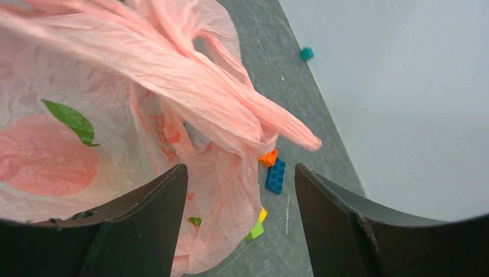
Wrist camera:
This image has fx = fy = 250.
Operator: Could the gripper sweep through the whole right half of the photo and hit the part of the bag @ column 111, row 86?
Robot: no
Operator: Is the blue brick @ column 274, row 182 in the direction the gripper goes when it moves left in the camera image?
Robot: no
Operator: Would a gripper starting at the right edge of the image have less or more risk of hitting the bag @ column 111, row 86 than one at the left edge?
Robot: less
